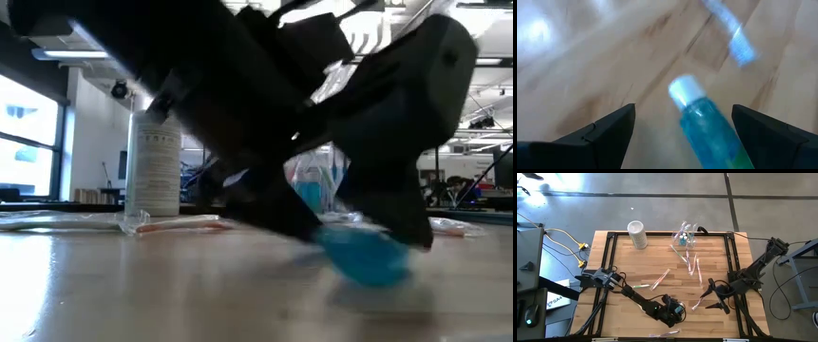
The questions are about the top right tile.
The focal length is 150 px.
Q1. Who's closer to the camera, the spot at pixel (x=655, y=67) or the spot at pixel (x=794, y=41)?
A1. The spot at pixel (x=655, y=67).

Q2. Who's closer to the camera, the spot at pixel (x=543, y=110) or the tube at (x=730, y=34)?
A2. The spot at pixel (x=543, y=110).

Q3. Who's closer to the camera, the spot at pixel (x=696, y=125) or the spot at pixel (x=656, y=74)?
A3. The spot at pixel (x=696, y=125).

Q4. Distance of the spot at pixel (x=532, y=56) from the lens? Measure in cm.
A4. 13.7 cm.

Q5. Where along the depth axis is the spot at pixel (x=778, y=109), counting from the camera? Measure in cm.
A5. 13.9 cm.

Q6. Length of the straight line joining the tube at (x=730, y=34) and the spot at pixel (x=655, y=67)? Measure in cm.
A6. 10.9 cm.

Q7. Kindly provide the distance between the spot at pixel (x=778, y=109) and the spot at pixel (x=532, y=56). Measure in cm.
A7. 23.1 cm.

Q8. Q: distance between the spot at pixel (x=696, y=125) and the spot at pixel (x=656, y=74)? Measure in cm.
A8. 6.4 cm.

